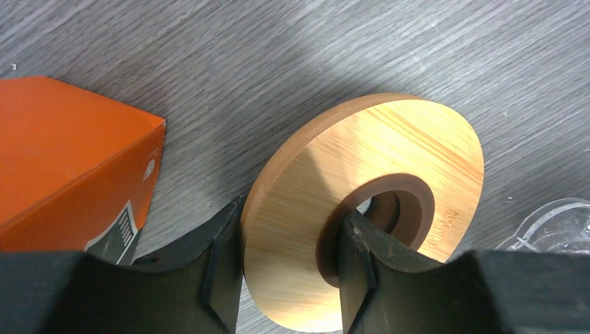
Input: Camera-to-spot at pixel column 566, row 191 range?
Output: 0.166 m
Input: camera distance: the spot at pixel column 368, row 312 less than the spot at pixel column 110, row 72?
Output: yes
Input: Is the spot at pixel column 499, row 252 less than 0.06 m away from where the picture was taken?
Output: yes
Input: Give the depth of the spot at pixel column 405, row 217 relative to the camera.
Output: 0.130 m
Input: I want to know how far the spot at pixel column 234, row 72 is from the camera.
Output: 0.131 m
Input: Is the spot at pixel column 59, row 83 less than 0.2 m from the camera?
Output: yes
Input: how far apart the spot at pixel column 499, row 252 and the spot at pixel column 234, row 72
Output: 0.121 m
